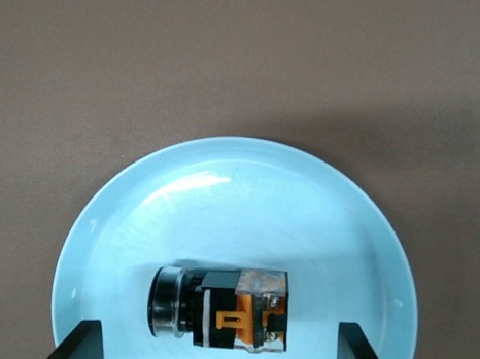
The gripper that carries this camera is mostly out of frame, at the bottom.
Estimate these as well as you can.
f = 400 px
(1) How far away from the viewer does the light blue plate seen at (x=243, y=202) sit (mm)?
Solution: 204
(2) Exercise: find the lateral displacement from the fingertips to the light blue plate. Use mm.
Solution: 9 right
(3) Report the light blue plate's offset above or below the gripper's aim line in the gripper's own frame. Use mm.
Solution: 54 up
